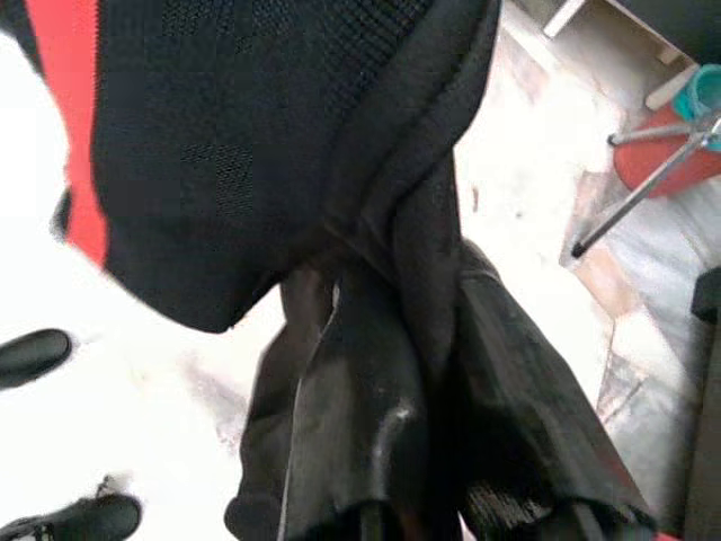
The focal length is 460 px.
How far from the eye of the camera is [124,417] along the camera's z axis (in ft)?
2.24

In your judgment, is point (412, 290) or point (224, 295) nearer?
point (412, 290)

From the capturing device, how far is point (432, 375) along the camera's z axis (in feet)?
0.20

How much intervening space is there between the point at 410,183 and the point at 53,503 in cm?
78.4

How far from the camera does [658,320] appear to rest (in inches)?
39.47

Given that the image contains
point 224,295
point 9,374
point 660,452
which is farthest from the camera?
point 660,452

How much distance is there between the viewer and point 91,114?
0.10 m

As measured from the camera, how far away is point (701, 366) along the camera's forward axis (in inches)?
38.93

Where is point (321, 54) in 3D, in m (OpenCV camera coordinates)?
(-0.005, -0.029, 0.062)

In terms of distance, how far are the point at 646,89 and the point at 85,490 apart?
153.5 centimetres

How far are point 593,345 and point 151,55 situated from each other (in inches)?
40.76

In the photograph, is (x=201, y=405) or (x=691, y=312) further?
(x=691, y=312)

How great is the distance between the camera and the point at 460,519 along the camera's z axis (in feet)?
0.20

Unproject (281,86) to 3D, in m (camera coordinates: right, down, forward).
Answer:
(-0.012, -0.027, 0.068)

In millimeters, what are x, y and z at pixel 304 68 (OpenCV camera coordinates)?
(-8, -28, 65)

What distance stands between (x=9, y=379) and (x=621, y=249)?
3.878 feet

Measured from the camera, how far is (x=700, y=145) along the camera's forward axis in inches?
33.81

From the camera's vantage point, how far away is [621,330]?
97.2 centimetres

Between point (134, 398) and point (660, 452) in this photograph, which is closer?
point (134, 398)

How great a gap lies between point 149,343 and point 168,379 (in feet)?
0.22

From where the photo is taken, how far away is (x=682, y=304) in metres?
1.03

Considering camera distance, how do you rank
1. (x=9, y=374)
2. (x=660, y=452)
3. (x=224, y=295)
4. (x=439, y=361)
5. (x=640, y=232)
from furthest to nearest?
1. (x=640, y=232)
2. (x=660, y=452)
3. (x=9, y=374)
4. (x=224, y=295)
5. (x=439, y=361)
